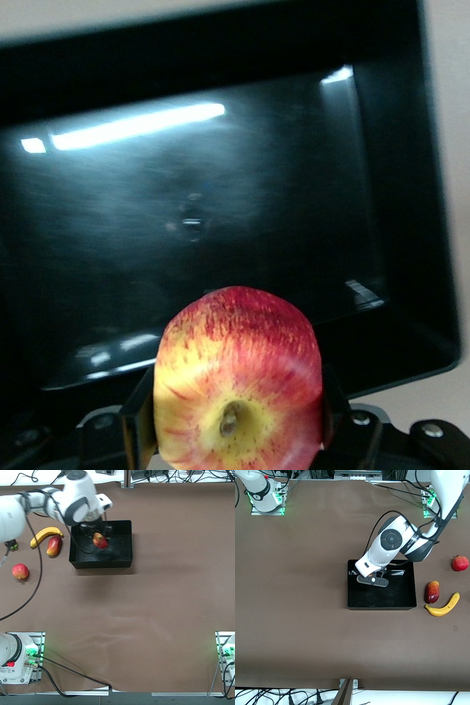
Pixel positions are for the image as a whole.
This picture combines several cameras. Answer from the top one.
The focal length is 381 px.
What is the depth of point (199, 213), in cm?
30.4
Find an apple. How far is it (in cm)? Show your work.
Position in the image: (239, 382)
Endpoints: (154, 377), (322, 377)
Size in the image = 322 - 154 = 168 px
Actual size: about 6.2 cm
Distance = focal length * actual size / size in the image = 381 * 6.2 / 168 = 14.1 cm
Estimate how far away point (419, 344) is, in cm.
28.2
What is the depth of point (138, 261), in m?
0.304
